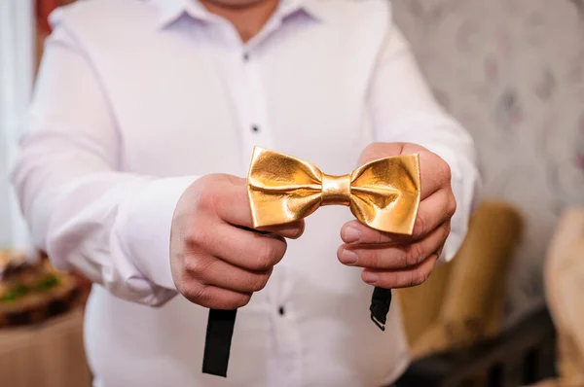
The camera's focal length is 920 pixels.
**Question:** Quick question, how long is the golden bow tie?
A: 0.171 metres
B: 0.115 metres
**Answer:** B: 0.115 metres

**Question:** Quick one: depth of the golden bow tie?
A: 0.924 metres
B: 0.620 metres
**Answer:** B: 0.620 metres

